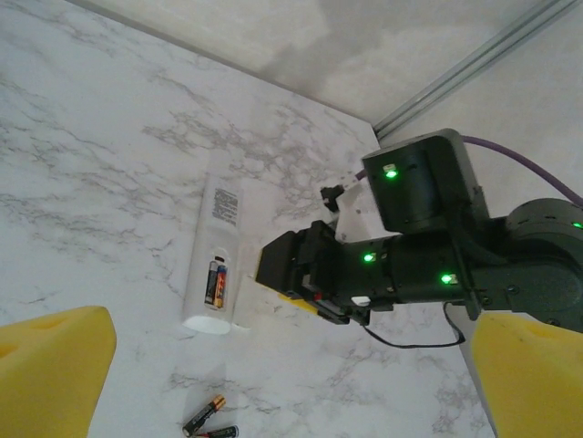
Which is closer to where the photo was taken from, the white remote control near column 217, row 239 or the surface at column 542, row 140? the white remote control near column 217, row 239
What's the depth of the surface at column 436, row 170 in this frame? approx. 24.2 cm
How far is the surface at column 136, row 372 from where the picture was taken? approx. 29.9 cm
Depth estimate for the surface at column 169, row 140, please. approx. 43.1 cm
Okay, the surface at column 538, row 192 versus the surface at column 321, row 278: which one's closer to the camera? the surface at column 321, row 278
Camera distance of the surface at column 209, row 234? approx. 38.6 cm
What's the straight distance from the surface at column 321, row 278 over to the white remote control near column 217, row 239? approx. 14.2 cm
